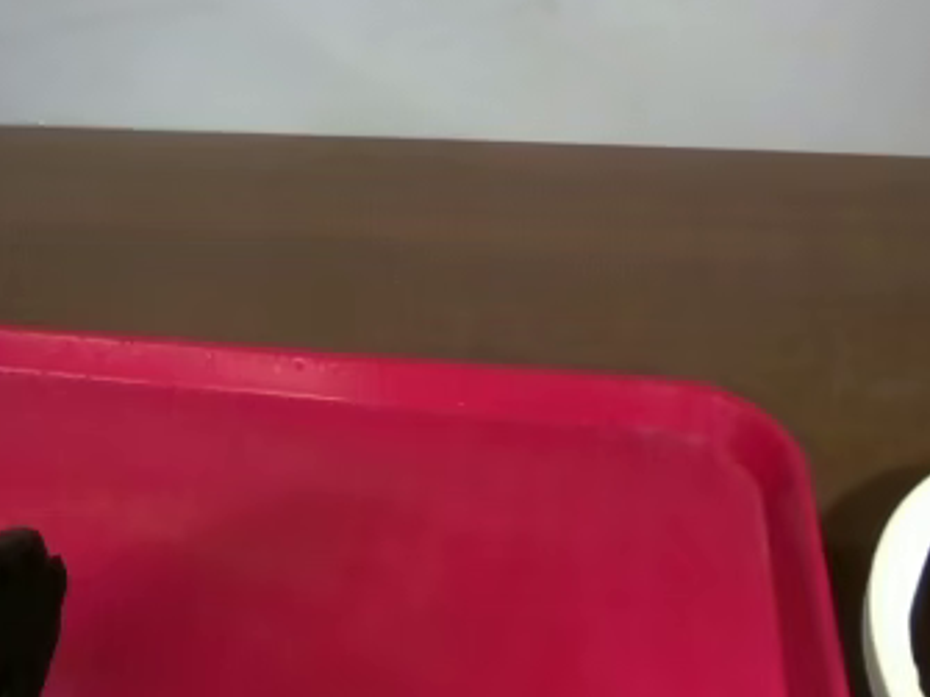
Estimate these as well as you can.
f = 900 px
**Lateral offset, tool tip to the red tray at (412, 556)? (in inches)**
left: 1.0 inches

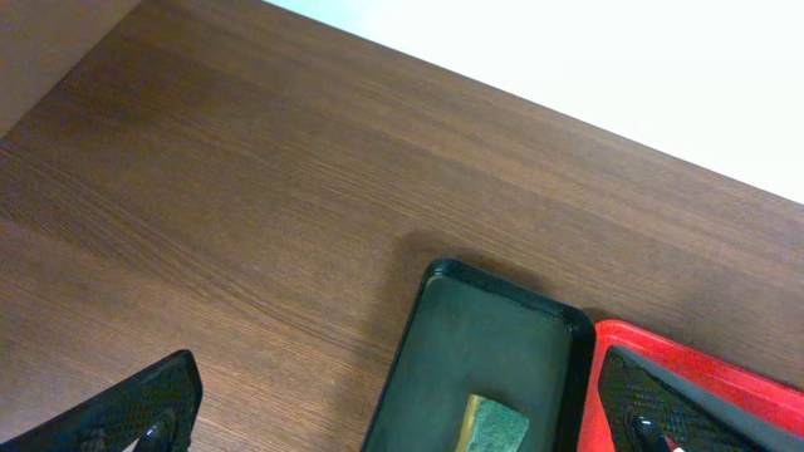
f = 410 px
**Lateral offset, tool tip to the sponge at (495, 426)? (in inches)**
right: 3.4 inches

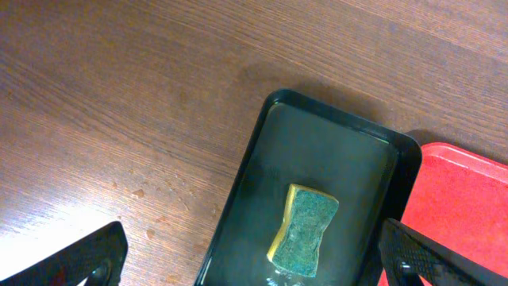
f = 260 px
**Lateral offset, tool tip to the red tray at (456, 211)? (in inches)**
right: 10.0 inches

